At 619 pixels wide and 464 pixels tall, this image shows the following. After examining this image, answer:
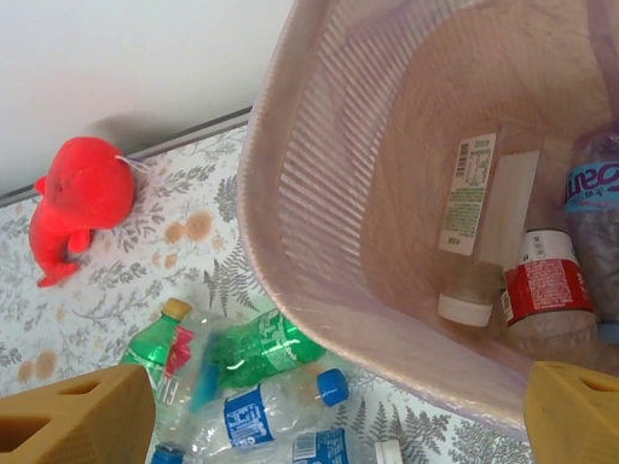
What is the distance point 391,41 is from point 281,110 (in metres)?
0.10

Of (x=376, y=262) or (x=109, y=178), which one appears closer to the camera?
(x=376, y=262)

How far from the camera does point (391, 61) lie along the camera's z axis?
0.28 meters

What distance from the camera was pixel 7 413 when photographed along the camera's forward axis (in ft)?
0.25

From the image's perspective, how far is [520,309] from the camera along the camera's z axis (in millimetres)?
348

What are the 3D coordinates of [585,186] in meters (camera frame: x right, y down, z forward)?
(0.217, -0.035, 0.359)

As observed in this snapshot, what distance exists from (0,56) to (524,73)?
0.57m

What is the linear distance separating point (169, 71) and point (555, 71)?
0.45 meters

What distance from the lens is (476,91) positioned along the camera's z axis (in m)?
0.37

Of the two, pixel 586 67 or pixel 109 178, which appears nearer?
pixel 586 67

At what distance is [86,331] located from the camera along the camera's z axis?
65.4 centimetres

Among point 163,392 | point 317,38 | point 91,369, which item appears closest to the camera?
point 317,38

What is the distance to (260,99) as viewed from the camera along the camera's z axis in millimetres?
209

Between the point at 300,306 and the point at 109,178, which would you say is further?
the point at 109,178

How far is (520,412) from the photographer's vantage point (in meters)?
0.13

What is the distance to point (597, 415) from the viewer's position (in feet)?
0.23

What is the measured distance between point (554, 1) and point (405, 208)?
0.522 feet

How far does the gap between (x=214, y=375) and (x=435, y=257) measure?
0.858 ft

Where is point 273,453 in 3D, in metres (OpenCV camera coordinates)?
(-0.030, 0.192, 0.420)

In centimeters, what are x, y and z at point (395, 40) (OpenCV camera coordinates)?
(5.2, -11.4, 27.7)

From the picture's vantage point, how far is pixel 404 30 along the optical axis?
279 mm

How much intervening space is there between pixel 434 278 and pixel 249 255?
8.91 inches

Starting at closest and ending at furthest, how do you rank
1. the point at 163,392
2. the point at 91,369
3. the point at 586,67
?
the point at 586,67 < the point at 163,392 < the point at 91,369
